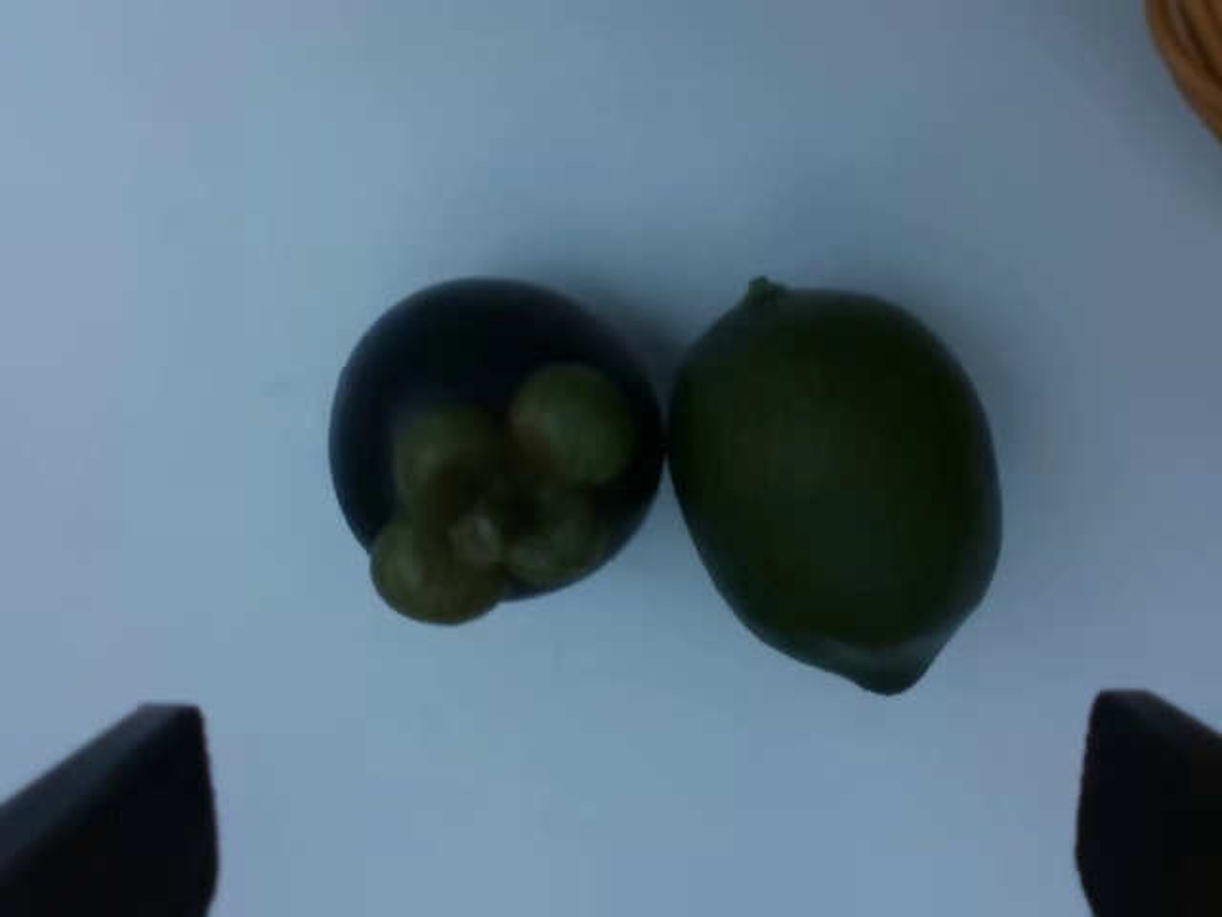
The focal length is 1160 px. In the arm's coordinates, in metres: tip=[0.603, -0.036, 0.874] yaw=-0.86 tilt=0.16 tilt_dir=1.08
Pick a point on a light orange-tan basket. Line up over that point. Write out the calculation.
Light orange-tan basket: at (1194, 37)
Spot straight below the gripper: (642, 493)
Offset right in the picture ≈ 0.081 m
Offset up in the picture ≈ 0.078 m
Picture right, in the arm's axes = (cos(yaw), sin(yaw)) = (cos(-0.86), sin(-0.86)) = (0.652, -0.758)
Picture up, in the arm's axes = (-sin(yaw), cos(yaw)) = (0.758, 0.652)
Move = offset right × picture right + offset up × picture up = 0.081 × (0.652, -0.758) + 0.078 × (0.758, 0.652) = (0.112, -0.011) m
Target = tip + move = (0.603, -0.036) + (0.112, -0.011) = (0.715, -0.047) m
Distance to move = √(0.112² + (-0.011)²) = 0.113 m
Lined up before the move (within 0.02 m)? 0.113 ≥ 0.02, so no
